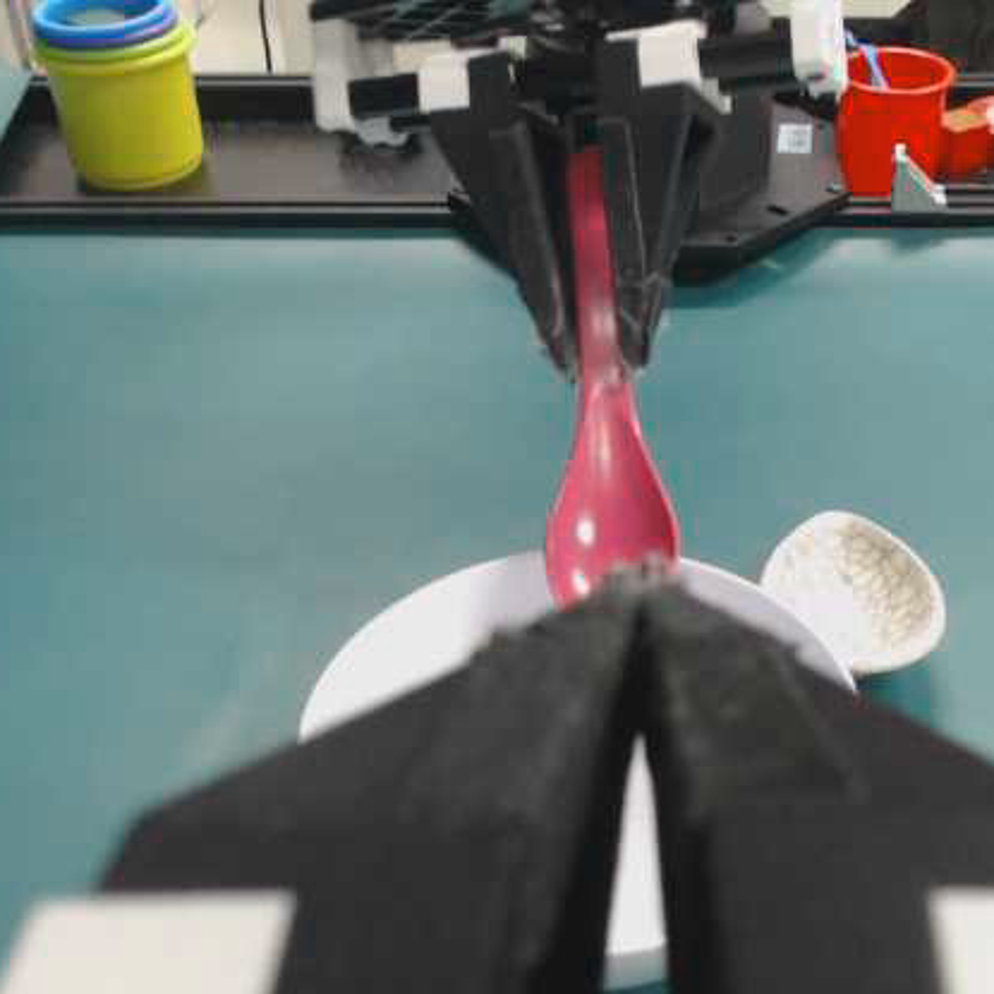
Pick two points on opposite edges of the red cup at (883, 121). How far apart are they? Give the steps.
Physical size ~ 5.7 cm
Edge pixels: (838, 114), (940, 131)
Size in the image = sqrt((940 - 838)**2 + (131 - 114)**2) = 103 px
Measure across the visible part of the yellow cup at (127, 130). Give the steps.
Physical size ~ 7.4 cm
Edge pixels: (116, 52), (136, 187)
Size in the image = sqrt((136 - 116)**2 + (187 - 52)**2) = 136 px
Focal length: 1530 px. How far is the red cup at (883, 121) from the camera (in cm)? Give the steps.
Distance from the camera = focal length * physical size / size in the image = 1530 * 5.7 / 103 = 84.7 cm
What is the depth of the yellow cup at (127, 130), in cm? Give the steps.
Distance from the camera = focal length * physical size / size in the image = 1530 * 7.4 / 136 = 83.2 cm
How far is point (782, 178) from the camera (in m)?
0.827
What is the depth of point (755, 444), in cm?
64.5
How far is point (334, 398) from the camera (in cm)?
67.2
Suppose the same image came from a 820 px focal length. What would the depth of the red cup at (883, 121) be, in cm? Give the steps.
Distance from the camera = focal length * physical size / size in the image = 820 * 5.7 / 103 = 45.4 cm
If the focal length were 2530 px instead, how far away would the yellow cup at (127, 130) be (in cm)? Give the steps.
Distance from the camera = focal length * physical size / size in the image = 2530 * 7.4 / 136 = 137.7 cm
